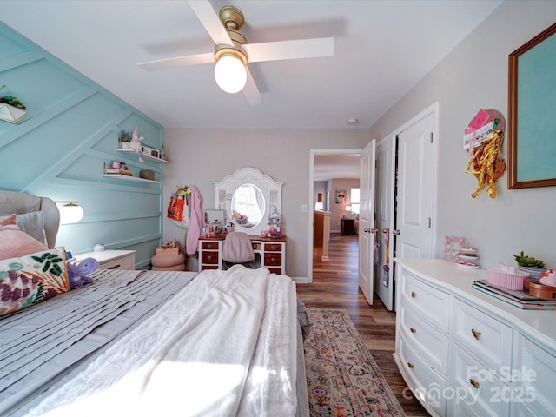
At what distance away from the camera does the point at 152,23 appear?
1509 millimetres

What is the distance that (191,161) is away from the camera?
140 inches

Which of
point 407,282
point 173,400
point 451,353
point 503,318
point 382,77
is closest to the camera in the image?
point 173,400

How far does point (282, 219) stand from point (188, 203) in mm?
1557

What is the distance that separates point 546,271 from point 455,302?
390 mm

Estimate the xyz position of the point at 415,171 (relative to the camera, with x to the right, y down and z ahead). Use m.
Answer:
(1.36, -0.37, 2.13)

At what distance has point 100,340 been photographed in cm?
87

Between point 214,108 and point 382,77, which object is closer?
point 382,77

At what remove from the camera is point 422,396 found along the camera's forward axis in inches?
51.7

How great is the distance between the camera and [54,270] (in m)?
1.21

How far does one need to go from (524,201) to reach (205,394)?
1704 millimetres

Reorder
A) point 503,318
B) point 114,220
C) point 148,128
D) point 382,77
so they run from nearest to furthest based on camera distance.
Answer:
point 503,318, point 382,77, point 114,220, point 148,128

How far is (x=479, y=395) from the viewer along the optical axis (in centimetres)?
98

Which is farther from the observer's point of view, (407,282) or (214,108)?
(214,108)

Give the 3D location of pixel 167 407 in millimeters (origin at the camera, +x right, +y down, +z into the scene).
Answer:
(-278, 501, 542)

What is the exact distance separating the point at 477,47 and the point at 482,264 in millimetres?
1458

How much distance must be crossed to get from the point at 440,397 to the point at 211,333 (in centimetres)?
132

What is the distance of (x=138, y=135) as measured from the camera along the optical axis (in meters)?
2.99

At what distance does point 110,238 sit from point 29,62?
1744 millimetres

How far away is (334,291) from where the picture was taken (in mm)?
3168

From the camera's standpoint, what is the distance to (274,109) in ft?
9.32

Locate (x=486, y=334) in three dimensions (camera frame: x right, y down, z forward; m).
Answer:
(0.92, 0.55, 0.95)
